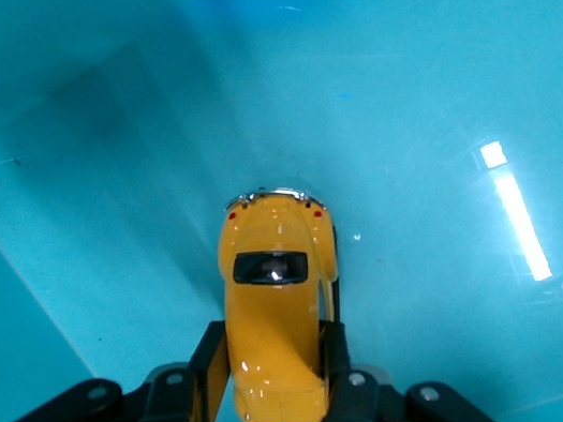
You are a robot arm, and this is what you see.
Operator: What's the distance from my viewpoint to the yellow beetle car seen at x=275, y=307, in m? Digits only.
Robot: 0.146
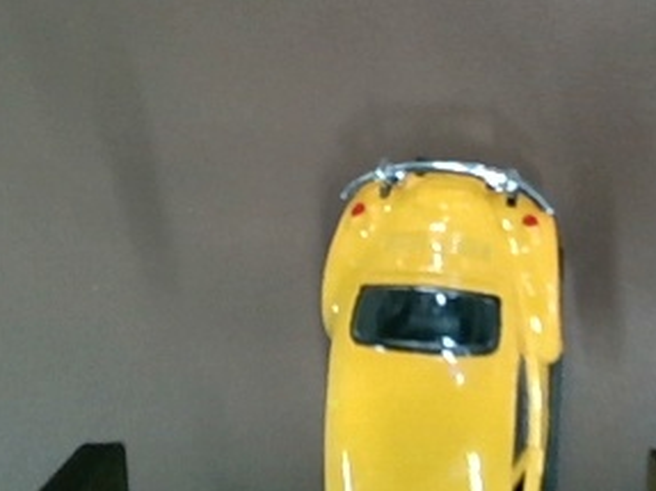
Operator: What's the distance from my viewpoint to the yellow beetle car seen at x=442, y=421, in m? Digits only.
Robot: 0.155
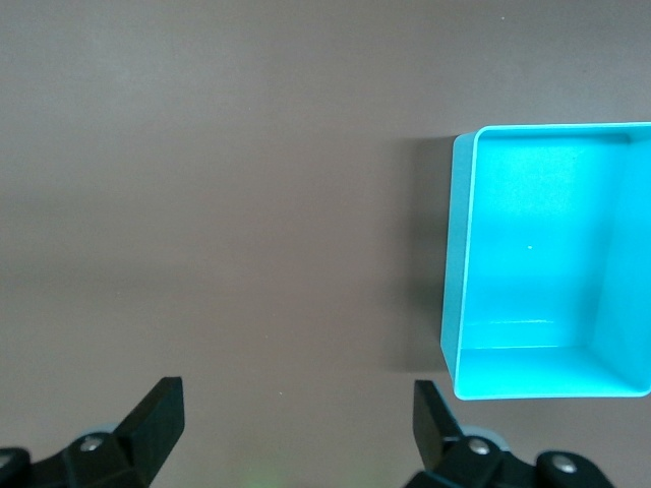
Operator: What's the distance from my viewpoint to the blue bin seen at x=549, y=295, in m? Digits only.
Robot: 0.545
